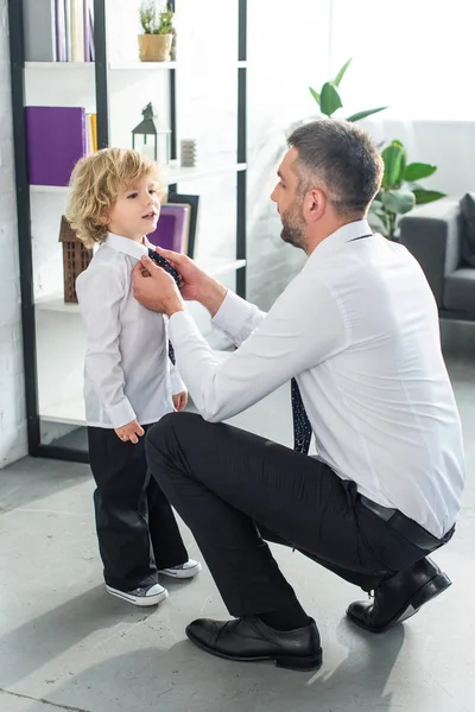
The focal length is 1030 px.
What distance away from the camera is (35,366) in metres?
3.07

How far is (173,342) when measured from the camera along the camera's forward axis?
6.73 ft

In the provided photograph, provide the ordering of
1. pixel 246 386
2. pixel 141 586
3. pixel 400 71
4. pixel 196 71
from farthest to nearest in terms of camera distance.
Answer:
pixel 400 71 > pixel 196 71 > pixel 141 586 > pixel 246 386

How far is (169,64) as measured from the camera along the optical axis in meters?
3.13

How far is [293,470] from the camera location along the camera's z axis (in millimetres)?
1947

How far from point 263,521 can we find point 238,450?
0.50 feet

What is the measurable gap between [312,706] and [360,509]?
1.22 ft

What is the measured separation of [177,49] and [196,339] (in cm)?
175

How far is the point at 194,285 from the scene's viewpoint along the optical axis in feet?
7.68

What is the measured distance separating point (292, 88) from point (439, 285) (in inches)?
51.4

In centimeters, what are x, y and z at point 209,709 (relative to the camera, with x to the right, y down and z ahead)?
(-5, 64, 187)

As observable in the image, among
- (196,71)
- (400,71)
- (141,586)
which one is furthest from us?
(400,71)

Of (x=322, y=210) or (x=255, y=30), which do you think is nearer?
(x=322, y=210)

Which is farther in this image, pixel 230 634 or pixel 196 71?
pixel 196 71

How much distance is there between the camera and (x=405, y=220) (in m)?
4.45

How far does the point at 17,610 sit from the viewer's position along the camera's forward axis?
2.23m

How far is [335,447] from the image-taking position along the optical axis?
6.45 feet

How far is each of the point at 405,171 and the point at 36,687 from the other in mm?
3550

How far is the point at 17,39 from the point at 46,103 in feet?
0.75

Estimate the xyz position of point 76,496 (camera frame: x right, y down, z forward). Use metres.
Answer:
(-0.44, 0.39, 2.84)

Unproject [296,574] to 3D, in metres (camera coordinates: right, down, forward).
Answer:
(0.14, 0.51, 2.41)

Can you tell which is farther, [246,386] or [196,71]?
[196,71]

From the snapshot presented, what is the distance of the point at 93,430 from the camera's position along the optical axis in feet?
7.57
